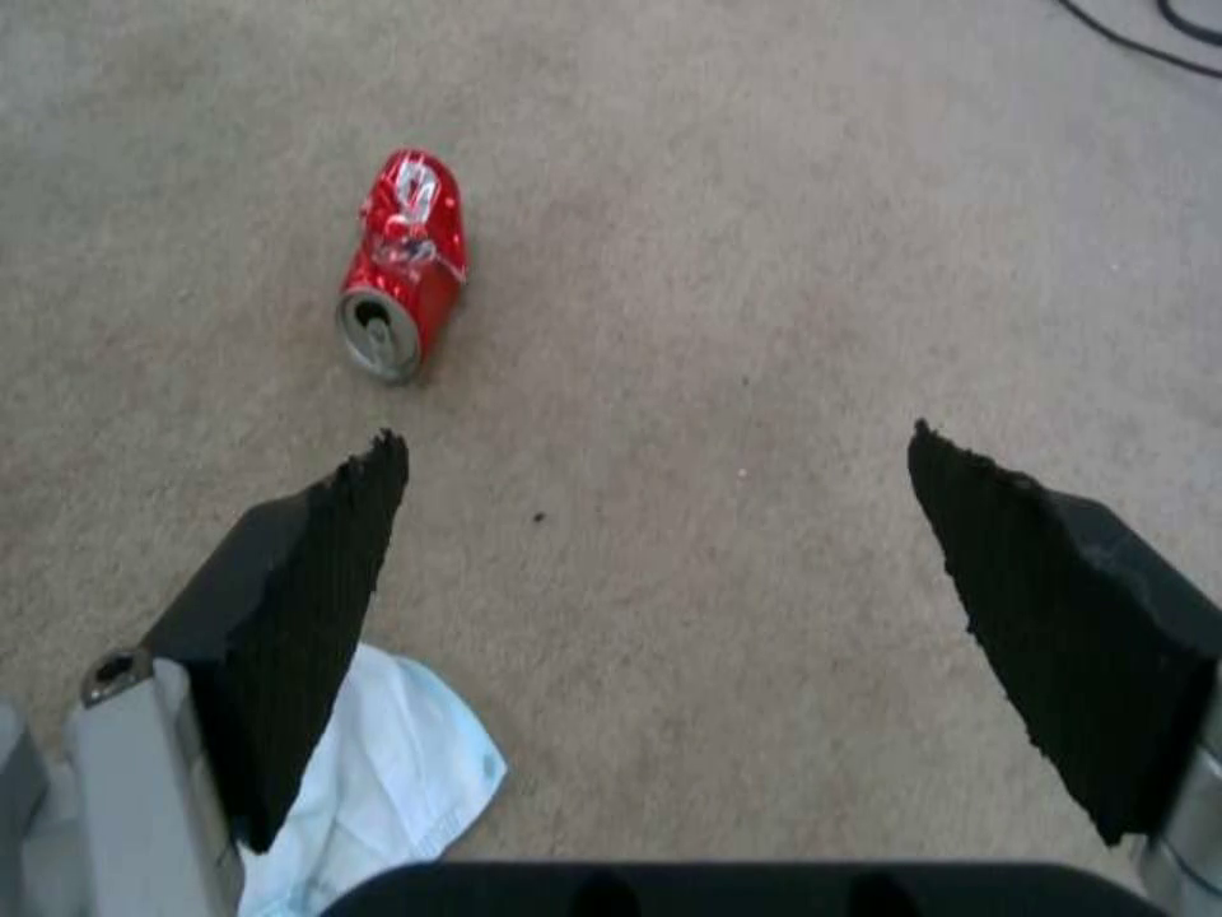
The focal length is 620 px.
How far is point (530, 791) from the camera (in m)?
0.285
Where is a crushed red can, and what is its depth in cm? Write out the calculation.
Pixel: (401, 263)
Endpoints: (354, 253), (465, 282)
Size in pixels = sqrt((465 - 354)^2 + (282 - 253)^2) = 115 px
Physical size ≈ 7.4 cm
Distance from the camera = focal length * physical size / size in pixels = 620 * 7.4 / 115 = 39.9 cm
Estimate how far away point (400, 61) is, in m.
0.609
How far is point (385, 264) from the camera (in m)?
0.390
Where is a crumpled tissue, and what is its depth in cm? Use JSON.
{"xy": [395, 777], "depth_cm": 27.2}
